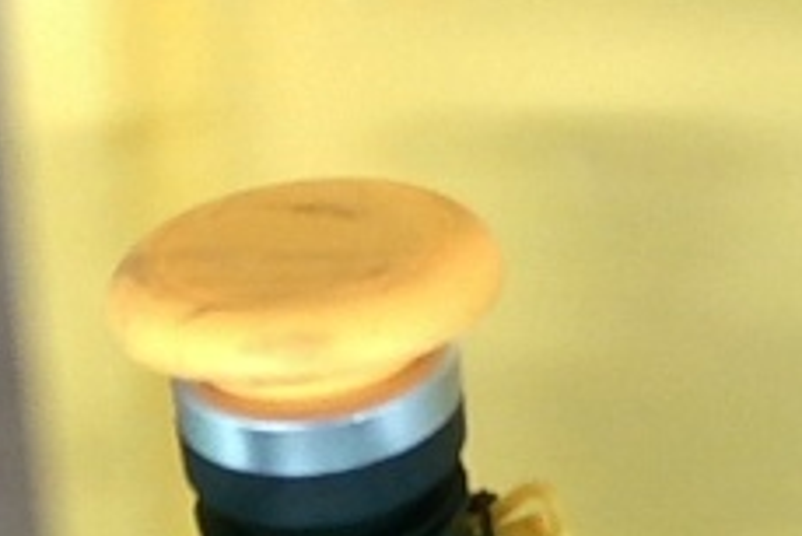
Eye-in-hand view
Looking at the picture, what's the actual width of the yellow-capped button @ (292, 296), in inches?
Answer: 1.5 inches
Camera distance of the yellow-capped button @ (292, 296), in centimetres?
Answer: 13.4 centimetres
